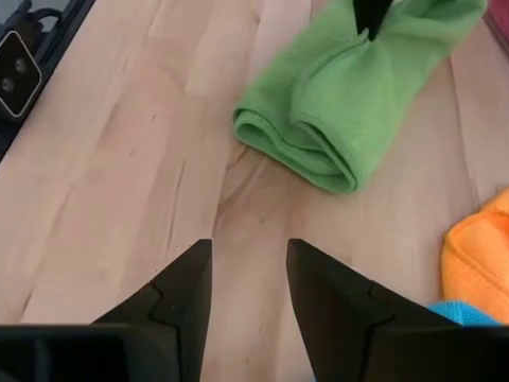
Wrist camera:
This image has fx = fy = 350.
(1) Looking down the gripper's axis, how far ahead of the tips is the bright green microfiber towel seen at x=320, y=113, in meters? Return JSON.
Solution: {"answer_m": 0.124}
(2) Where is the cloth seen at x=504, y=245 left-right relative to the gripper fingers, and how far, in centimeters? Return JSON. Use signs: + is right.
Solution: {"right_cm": 17.2}
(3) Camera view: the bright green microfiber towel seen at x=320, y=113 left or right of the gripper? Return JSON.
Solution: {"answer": "right"}
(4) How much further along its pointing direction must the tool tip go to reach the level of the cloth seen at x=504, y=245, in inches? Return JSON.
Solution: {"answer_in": 3.9}
